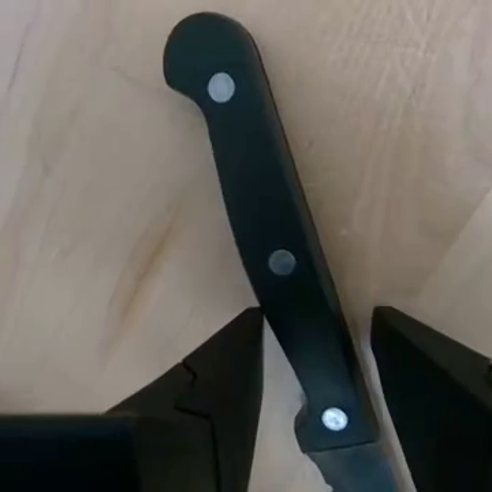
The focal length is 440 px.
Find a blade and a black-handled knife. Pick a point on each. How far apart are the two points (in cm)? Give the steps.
Blade: at (353, 466), depth ≈ 8.9 cm
Black-handled knife: at (213, 70), depth ≈ 7.3 cm
Gap in the image plane ≈ 7.8 cm
Depth gap = 8.9 - 7.3 = 1.6 cm
Straight-line distance = sqrt(gap in the image plane^2 + depth gap^2) = sqrt(7.8^2 + 1.6^2) = 8.0 cm
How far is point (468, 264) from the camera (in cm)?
7.5
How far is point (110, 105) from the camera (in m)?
0.079
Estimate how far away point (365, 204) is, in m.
0.077
